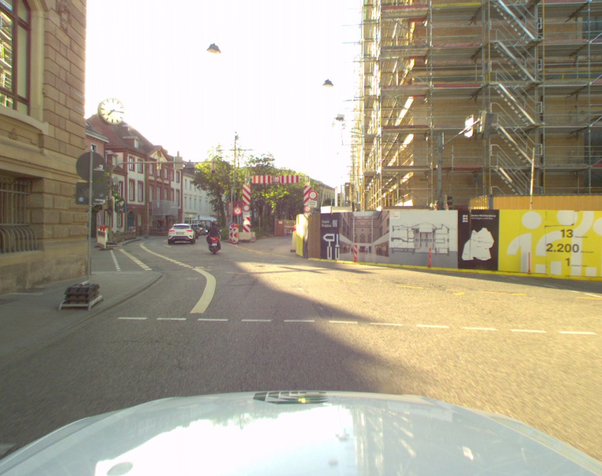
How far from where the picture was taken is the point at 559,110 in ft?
78.0

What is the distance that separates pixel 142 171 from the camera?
195ft

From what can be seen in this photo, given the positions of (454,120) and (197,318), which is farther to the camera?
(454,120)

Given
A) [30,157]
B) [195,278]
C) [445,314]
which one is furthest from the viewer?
[195,278]

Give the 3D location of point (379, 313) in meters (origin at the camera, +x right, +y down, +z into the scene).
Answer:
(1.30, 1.26, 7.68)

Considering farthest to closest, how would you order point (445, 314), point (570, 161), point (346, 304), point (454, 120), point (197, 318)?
point (454, 120), point (570, 161), point (346, 304), point (445, 314), point (197, 318)

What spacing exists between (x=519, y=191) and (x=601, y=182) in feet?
18.4

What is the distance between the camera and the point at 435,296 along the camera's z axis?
9.81 meters

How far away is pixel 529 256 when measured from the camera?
1433cm

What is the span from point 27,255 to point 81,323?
4.53 m

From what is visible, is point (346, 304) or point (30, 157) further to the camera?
point (30, 157)

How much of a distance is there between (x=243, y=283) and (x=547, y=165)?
17630 millimetres

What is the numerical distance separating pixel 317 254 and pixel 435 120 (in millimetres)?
10474

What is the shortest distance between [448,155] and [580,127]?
20.9ft

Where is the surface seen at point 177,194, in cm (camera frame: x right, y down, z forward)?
(-2061, -713, 7275)

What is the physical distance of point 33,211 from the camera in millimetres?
11085

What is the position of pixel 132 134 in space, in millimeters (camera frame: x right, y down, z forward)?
(-25230, -15202, 64583)

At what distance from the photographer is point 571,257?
13854 millimetres

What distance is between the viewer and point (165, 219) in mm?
65976

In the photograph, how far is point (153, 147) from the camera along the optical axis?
62789 mm

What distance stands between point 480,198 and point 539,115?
575cm

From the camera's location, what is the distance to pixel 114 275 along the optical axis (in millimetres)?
13438

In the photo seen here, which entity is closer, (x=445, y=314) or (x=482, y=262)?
(x=445, y=314)
